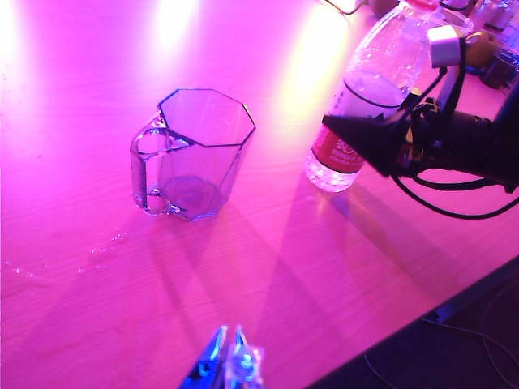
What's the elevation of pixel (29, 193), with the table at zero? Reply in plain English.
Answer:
It's 0.0 cm up.
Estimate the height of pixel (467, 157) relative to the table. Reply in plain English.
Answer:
It's 12.6 cm up.
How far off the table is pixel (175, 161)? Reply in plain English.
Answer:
It's 7.8 cm up.
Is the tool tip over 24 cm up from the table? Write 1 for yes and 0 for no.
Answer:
0.
